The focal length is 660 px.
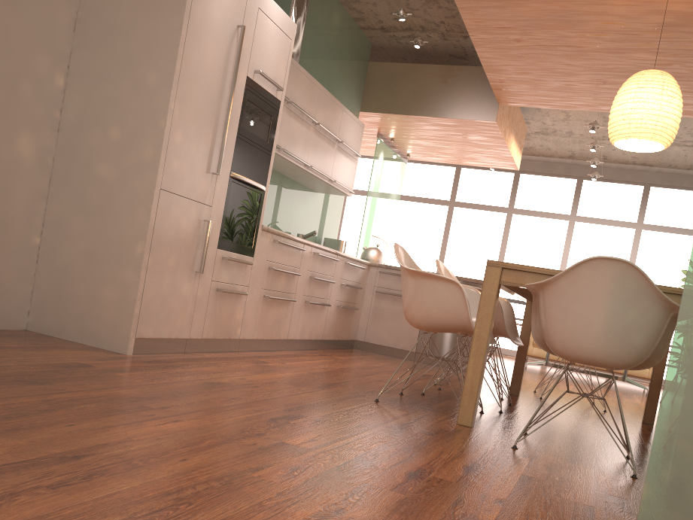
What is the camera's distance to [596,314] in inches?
107

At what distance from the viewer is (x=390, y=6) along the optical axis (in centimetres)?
680

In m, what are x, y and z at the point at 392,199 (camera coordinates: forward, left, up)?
(9.44, -0.64, 0.85)

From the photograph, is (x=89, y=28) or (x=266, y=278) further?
(x=266, y=278)

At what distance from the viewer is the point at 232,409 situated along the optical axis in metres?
2.57

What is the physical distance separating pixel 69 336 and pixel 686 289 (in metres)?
3.13

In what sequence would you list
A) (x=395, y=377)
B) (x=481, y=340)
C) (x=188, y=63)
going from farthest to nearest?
(x=395, y=377), (x=188, y=63), (x=481, y=340)

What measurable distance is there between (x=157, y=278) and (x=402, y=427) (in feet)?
5.37

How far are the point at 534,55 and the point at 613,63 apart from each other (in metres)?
0.64

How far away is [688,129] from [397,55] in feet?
12.8

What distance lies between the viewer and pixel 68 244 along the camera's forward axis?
3712 millimetres

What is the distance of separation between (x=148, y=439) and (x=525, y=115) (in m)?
8.45

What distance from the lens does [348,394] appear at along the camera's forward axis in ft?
11.5

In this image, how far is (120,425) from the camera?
6.58ft

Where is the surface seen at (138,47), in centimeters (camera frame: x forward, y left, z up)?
(367, 111, 113)

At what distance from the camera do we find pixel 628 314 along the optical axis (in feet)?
8.85

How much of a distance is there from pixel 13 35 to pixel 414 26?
458cm

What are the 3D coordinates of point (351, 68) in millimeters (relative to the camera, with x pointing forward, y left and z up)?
(7391, -49, 2056)

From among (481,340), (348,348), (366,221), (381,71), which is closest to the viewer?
(481,340)

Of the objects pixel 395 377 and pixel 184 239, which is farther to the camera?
pixel 395 377

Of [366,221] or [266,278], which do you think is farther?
[366,221]

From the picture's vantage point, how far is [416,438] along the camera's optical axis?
8.66 ft

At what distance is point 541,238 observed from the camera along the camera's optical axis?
441 inches
